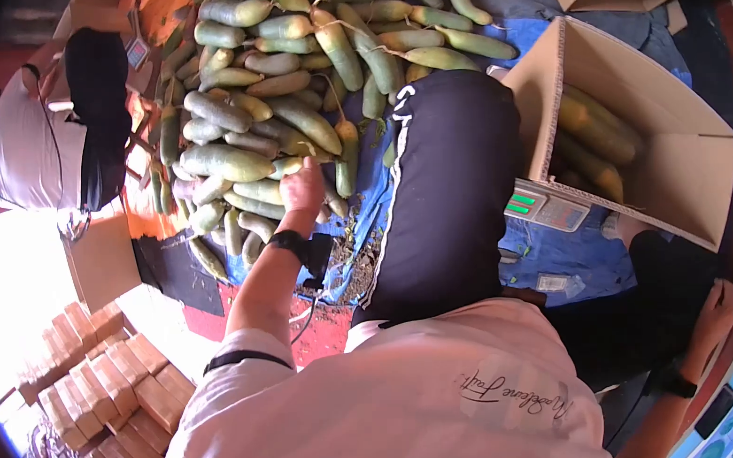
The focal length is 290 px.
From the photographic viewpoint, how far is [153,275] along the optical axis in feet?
3.306

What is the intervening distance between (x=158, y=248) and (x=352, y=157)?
0.913 m

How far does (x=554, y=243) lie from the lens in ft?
2.118

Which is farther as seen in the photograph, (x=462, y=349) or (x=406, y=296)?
(x=406, y=296)

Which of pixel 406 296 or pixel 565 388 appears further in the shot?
pixel 406 296

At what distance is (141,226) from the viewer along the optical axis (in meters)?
0.937

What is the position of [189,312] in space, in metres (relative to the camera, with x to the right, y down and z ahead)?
(-0.752, 0.354, 1.019)

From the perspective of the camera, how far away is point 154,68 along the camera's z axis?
747 millimetres

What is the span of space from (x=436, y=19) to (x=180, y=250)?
43.32 inches

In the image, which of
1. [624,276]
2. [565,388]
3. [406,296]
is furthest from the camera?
[624,276]

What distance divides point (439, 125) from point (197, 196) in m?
0.689

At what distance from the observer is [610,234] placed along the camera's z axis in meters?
0.573

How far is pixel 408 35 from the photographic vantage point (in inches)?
20.60

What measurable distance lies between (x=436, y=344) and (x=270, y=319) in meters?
0.205

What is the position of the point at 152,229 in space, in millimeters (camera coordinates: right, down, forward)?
(-864, 9, 932)

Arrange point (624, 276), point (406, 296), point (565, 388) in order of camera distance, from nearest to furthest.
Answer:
point (565, 388), point (406, 296), point (624, 276)

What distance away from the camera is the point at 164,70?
2.236ft

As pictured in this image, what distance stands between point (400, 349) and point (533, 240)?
1.915 feet

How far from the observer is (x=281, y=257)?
41.6 cm

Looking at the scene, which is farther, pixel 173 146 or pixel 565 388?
pixel 173 146

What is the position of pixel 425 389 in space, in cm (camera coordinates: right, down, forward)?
(4.4, 12.9, 20.3)

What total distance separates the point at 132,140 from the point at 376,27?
0.899 m

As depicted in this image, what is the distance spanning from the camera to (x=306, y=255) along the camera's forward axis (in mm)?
456
